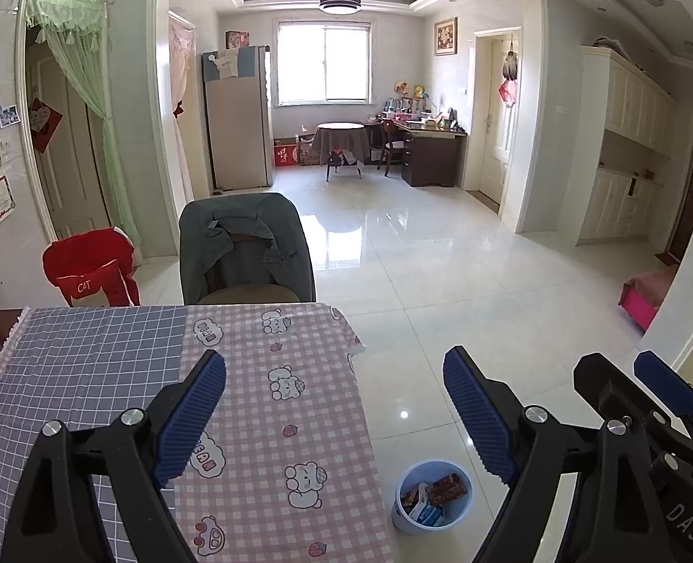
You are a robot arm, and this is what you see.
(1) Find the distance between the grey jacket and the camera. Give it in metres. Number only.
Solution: 1.27
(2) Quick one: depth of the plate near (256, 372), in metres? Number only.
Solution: Not visible.
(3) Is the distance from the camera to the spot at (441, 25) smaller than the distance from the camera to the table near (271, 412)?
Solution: No.
